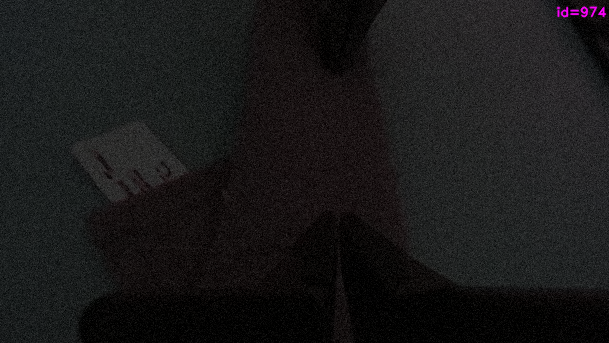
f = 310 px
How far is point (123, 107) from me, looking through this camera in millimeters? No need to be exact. 188 mm
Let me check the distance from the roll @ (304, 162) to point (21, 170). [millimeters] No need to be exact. 142 mm
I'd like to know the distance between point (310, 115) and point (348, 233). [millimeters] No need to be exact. 113 mm
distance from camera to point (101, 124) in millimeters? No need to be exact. 177 mm
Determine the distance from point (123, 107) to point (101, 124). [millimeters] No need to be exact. 18 mm
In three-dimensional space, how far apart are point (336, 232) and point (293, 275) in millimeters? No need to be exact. 28 mm
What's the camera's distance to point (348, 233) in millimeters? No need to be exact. 86 mm
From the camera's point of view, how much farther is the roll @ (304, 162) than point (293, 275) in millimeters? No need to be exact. 106 mm
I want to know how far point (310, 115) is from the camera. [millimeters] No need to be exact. 187 mm
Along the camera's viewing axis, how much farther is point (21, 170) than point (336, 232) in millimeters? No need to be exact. 64 mm
